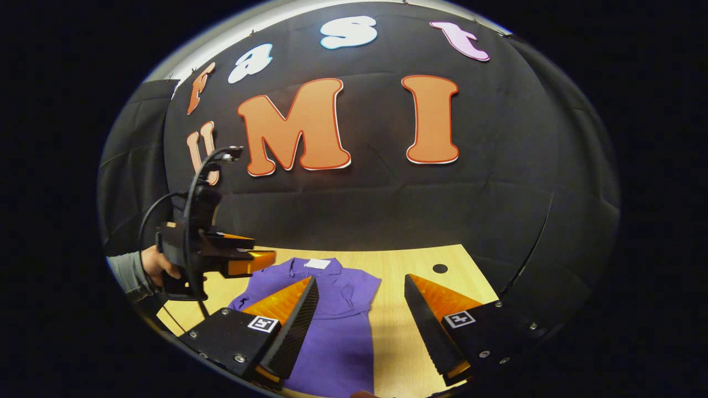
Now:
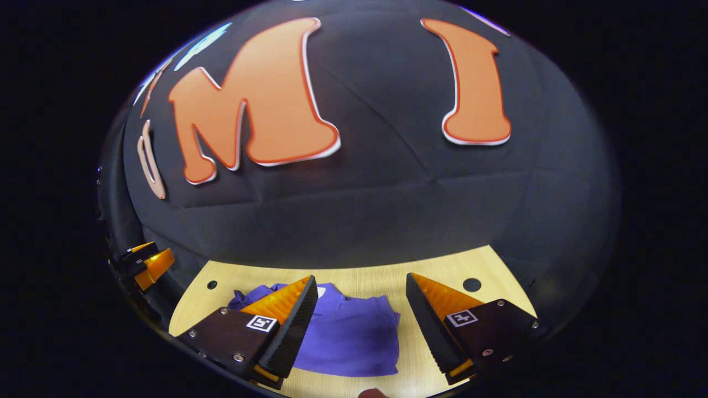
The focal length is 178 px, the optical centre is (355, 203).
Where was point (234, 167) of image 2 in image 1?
[289, 168]
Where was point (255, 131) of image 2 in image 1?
[306, 150]
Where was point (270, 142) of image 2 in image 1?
[313, 157]
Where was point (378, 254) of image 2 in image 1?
[370, 237]
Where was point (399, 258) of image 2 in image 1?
[385, 244]
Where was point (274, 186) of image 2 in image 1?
[311, 182]
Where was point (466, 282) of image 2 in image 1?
[435, 266]
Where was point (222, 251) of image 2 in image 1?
[253, 231]
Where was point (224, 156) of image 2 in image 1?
[284, 161]
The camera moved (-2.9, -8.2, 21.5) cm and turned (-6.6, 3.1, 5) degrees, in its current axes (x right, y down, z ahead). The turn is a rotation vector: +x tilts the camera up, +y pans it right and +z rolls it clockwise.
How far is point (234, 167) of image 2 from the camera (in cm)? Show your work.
Same point in image 1: (289, 168)
Lens distortion: too large to triangulate
Estimated depth ≈ 24.6 cm
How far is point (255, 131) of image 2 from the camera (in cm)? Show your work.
Same point in image 1: (306, 150)
Lens distortion: too large to triangulate
Estimated depth ≈ 21.1 cm
